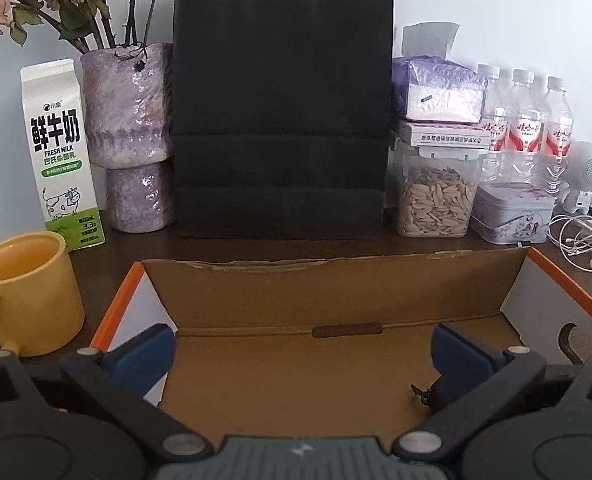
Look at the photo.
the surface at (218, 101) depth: 43.4 centimeters.
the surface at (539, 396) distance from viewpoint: 7.9 centimeters.
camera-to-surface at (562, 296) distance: 25.8 centimeters.
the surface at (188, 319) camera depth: 31.1 centimeters.
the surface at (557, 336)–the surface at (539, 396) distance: 23.1 centimeters.
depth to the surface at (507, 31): 47.8 centimeters.
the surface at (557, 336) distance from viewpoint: 25.6 centimeters.
